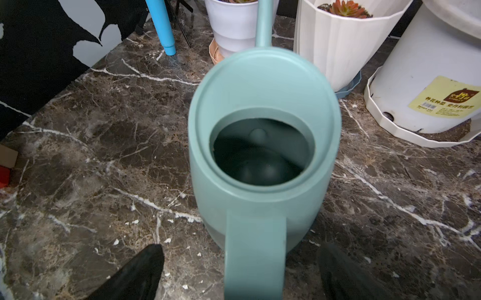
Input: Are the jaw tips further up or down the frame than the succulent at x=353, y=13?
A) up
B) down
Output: B
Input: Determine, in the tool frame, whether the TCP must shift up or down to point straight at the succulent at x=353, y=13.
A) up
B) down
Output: A
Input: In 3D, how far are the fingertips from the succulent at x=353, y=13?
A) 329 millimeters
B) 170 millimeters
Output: A
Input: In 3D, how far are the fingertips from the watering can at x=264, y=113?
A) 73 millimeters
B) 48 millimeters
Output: A
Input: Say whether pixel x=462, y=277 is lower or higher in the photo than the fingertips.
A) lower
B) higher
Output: A
